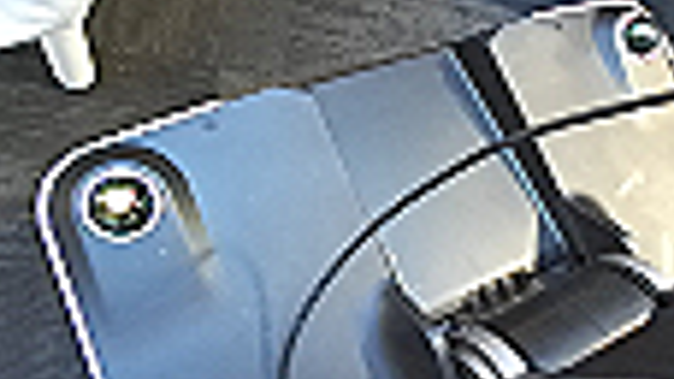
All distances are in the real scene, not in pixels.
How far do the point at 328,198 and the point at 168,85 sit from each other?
381mm

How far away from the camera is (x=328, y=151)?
470 mm

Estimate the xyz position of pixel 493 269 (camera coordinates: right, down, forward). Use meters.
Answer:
(0.151, 0.077, 0.498)

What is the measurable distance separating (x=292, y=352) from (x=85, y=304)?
15.5cm

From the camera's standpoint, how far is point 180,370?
39.6cm

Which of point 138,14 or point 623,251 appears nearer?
point 623,251

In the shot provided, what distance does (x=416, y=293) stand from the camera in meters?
0.48

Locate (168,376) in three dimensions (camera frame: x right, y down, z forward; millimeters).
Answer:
(-123, 137, 393)

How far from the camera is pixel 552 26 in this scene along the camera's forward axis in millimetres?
569

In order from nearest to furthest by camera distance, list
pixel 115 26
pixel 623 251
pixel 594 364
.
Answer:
pixel 594 364 → pixel 623 251 → pixel 115 26

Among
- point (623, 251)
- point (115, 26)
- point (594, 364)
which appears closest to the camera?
point (594, 364)

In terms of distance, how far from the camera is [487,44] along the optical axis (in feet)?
1.78

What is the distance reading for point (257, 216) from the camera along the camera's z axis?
44.1 cm

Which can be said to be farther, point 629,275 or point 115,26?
point 115,26

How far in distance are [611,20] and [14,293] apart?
2.474 ft

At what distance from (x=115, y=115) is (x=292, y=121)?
0.34 metres

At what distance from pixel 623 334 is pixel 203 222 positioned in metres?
0.33

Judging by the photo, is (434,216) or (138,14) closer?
(434,216)

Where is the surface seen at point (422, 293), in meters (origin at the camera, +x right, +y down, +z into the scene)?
(0.079, 0.095, 0.478)

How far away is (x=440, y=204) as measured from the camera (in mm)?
513

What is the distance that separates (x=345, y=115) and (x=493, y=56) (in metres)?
0.17

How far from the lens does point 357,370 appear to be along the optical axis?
0.42 m

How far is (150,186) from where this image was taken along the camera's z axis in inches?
16.45
